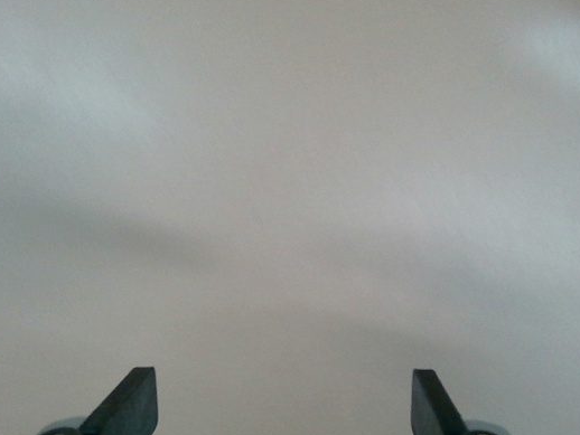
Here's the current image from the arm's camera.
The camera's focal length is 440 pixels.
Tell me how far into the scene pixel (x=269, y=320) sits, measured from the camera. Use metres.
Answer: 0.366
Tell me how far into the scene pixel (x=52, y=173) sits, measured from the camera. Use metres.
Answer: 0.347
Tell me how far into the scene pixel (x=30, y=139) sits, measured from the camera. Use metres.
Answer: 0.344
